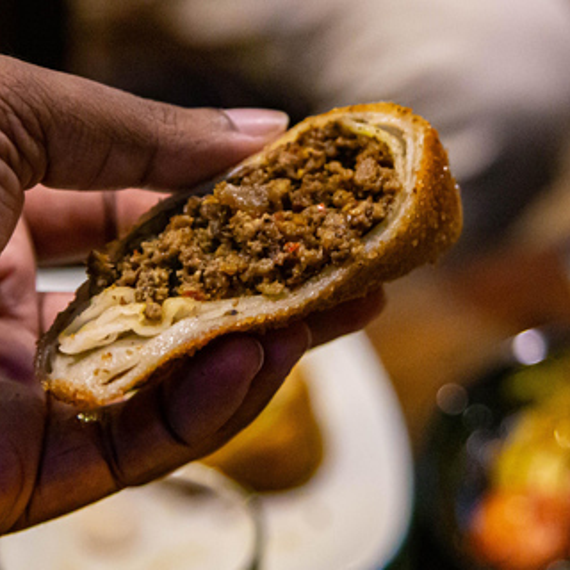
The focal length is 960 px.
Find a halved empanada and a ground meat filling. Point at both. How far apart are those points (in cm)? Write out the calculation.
Halved empanada: at (259, 250), depth: about 21.7 cm
Ground meat filling: at (266, 223), depth: about 22.0 cm
Gap across the image: about 0.6 cm
Depth gap = 22.0 - 21.7 = 0.3 cm
Distance = sqrt(gap across the image^2 + depth gap^2) = sqrt(0.6^2 + 0.3^2) = 0.7 cm
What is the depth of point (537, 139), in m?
0.43
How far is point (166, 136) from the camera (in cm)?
22.0
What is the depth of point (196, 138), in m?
0.22
